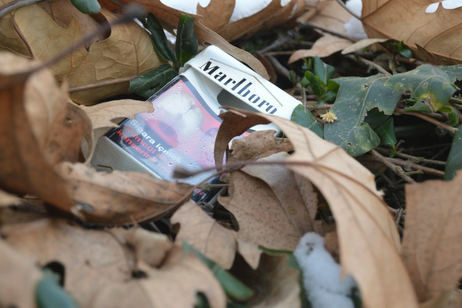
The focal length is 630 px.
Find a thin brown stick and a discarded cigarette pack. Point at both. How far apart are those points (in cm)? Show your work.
Thin brown stick: pixel (426, 119), depth ≈ 26.2 cm
Discarded cigarette pack: pixel (189, 118), depth ≈ 26.1 cm
Offset in the image plane ≈ 9.9 cm
Depth offset = 26.2 − 26.1 = 0.1 cm
Straight-line distance = √(offset in the image plane² + depth offset²) = √(9.9² + 0.1²) = 9.9 cm
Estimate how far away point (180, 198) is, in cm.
21.8
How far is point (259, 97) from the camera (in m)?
0.269
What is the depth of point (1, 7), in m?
0.253
